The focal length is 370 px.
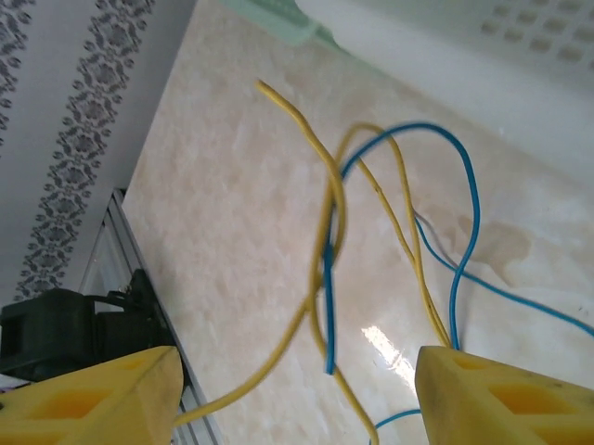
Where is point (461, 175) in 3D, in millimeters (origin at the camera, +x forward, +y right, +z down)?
(208, 94, -29)

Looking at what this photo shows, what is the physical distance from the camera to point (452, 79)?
10.8 centimetres

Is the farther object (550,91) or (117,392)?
(550,91)

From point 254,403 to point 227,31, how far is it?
40.4 centimetres

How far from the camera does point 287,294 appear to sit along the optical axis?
29.8cm

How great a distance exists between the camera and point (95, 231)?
0.674 metres

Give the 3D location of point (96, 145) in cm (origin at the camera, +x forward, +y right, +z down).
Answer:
(59.7, -33.1, -13.4)

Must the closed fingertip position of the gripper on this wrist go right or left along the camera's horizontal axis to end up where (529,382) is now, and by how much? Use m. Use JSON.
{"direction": "right", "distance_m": 0.044}

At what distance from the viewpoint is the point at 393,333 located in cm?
22.6

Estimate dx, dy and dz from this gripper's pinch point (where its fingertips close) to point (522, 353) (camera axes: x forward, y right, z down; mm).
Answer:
(82, 109, 27)

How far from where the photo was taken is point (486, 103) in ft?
0.328

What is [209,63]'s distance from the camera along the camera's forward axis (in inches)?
17.90

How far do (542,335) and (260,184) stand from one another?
0.248 metres

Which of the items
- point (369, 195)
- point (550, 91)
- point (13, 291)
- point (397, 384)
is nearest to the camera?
point (550, 91)

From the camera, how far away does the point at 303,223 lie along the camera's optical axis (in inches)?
11.66

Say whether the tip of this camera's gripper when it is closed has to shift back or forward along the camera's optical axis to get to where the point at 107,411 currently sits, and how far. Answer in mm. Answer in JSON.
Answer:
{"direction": "back", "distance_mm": 32}

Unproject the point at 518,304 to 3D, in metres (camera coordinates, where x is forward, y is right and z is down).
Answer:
(0.179, 0.110, 0.039)

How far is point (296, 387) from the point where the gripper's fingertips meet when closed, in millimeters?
203

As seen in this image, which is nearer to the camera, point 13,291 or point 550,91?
point 550,91

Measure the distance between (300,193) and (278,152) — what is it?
2.04 inches

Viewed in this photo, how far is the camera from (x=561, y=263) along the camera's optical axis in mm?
169

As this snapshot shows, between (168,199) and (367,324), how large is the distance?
13.45 inches

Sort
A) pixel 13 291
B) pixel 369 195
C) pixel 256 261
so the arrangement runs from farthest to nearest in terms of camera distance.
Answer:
pixel 13 291, pixel 256 261, pixel 369 195

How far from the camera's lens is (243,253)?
34.8 cm

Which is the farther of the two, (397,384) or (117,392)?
(397,384)

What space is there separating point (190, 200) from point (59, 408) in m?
0.385

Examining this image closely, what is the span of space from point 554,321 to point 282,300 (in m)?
0.188
